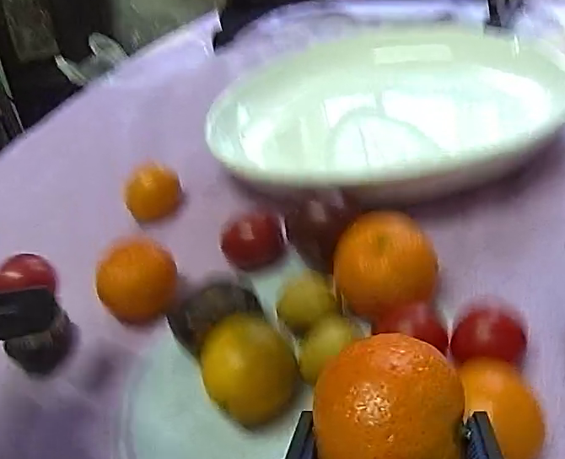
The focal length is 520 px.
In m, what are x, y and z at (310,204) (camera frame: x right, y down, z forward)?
(0.013, -0.012, 0.248)

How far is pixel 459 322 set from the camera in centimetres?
18.4

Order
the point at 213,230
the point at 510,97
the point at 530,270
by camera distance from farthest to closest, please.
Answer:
the point at 510,97 > the point at 213,230 > the point at 530,270

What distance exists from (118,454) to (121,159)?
0.926 feet

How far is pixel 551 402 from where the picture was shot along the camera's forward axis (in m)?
0.17

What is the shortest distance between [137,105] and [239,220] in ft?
1.01

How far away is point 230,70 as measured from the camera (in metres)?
0.53

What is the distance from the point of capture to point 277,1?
64.2 centimetres

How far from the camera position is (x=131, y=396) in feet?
0.75

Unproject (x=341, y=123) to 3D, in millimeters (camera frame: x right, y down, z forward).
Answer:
(41, -77, 370)

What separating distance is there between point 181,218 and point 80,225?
0.09 meters

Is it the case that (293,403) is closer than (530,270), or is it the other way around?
(293,403)

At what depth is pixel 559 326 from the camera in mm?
193

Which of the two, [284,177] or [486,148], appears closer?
[486,148]

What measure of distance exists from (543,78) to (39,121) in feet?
6.37

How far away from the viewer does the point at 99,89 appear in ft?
1.97

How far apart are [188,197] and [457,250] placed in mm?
188

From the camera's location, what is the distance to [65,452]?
0.692 feet

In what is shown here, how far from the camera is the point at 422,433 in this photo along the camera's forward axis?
92mm

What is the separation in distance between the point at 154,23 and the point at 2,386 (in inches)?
62.55

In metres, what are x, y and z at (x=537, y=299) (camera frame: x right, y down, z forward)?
(0.112, 0.029, 0.208)

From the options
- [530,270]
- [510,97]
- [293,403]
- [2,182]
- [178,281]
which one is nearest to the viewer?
[293,403]

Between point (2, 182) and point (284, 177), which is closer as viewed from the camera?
point (284, 177)
